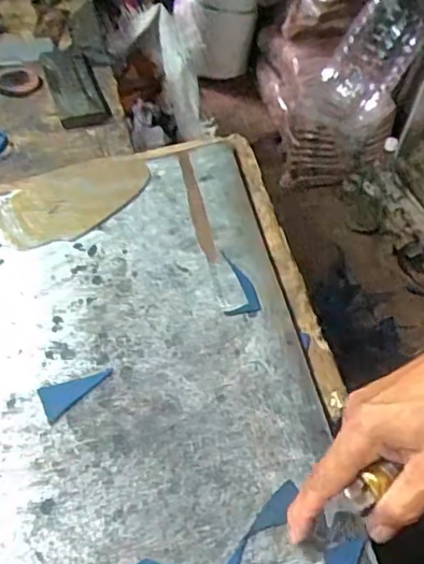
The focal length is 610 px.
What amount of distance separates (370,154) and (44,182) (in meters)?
1.362

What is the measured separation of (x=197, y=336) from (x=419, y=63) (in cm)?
155.4

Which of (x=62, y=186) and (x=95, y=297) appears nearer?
(x=95, y=297)

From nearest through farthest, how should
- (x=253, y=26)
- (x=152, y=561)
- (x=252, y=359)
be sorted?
(x=152, y=561), (x=252, y=359), (x=253, y=26)

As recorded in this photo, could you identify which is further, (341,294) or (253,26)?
(253,26)

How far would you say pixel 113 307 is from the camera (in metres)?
0.504

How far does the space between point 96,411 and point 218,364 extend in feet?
0.319

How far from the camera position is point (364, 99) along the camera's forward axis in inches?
69.02

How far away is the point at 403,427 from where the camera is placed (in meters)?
0.332

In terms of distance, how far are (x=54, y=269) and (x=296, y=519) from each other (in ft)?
0.985

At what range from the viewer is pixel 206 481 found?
40.9 cm

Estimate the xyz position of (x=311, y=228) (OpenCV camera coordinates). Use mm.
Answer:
(290, -156, 1791)

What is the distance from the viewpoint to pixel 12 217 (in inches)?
22.63

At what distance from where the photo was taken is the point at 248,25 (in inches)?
85.50

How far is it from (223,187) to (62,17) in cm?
49.8

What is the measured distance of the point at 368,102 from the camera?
176.2 cm

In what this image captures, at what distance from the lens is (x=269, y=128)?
214.7 centimetres

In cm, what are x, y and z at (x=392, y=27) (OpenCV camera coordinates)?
(49.1, -69.4, 169.3)

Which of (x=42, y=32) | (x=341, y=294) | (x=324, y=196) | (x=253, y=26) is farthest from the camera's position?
(x=253, y=26)

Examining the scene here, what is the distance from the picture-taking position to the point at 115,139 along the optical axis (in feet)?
2.269

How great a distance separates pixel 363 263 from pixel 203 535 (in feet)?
4.615

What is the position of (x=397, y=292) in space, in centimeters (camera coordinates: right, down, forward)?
(50.1, 2.9, 165.2)

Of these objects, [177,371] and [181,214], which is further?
[181,214]
